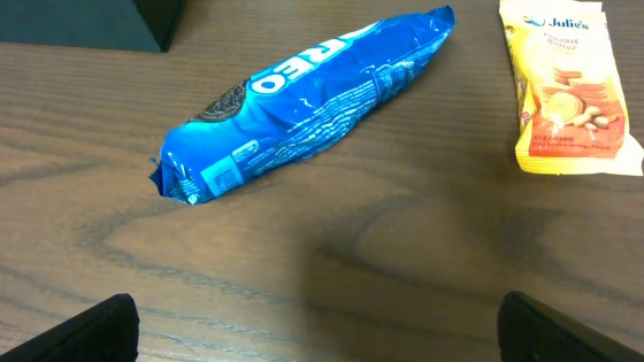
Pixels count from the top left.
Query: Please determine how far apart the point at (x=7, y=133) and the blue Oreo pack near (x=299, y=95) are.
Result: About 19.8 cm.
Query: Say whether the point at (x=260, y=144) is located less than 33 cm from the camera that shot this.
Result: Yes.
Query: From the camera's point of view, which is nearer: the blue Oreo pack near (x=299, y=95) or the point at (x=15, y=167)?
Result: The blue Oreo pack near (x=299, y=95).
Query: the depth at the point at (x=443, y=35)?
Result: About 20.5 cm.
